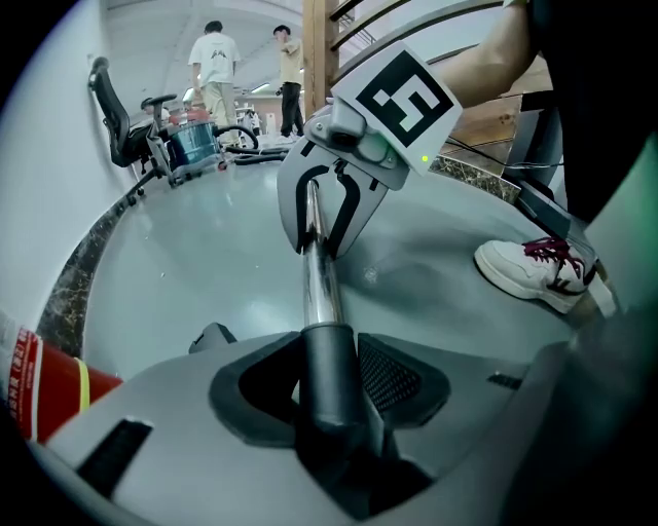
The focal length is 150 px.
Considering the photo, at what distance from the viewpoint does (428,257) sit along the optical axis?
0.23 meters

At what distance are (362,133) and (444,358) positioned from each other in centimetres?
14.1

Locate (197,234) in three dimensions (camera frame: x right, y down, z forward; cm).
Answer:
(-28.9, -5.5, 28.0)

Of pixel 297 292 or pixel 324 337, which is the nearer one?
pixel 324 337

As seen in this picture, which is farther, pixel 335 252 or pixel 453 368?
pixel 335 252

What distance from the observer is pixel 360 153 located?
11.4cm

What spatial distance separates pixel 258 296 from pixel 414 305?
7.48 inches

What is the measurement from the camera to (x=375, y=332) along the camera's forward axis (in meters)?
0.15

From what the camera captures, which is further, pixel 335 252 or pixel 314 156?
pixel 335 252

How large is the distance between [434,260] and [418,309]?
0.347 ft

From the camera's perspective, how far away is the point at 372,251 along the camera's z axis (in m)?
0.24

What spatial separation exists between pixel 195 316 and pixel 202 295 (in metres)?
0.03

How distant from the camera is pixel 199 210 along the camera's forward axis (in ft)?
1.24

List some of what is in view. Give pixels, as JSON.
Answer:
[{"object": "office chair", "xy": [116, 118]}]

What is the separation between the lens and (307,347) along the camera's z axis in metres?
0.09

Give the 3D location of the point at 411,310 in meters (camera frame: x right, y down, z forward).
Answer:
(0.097, 0.060, 0.164)

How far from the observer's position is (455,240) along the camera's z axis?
26.4 centimetres

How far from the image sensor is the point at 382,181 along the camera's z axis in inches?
5.30
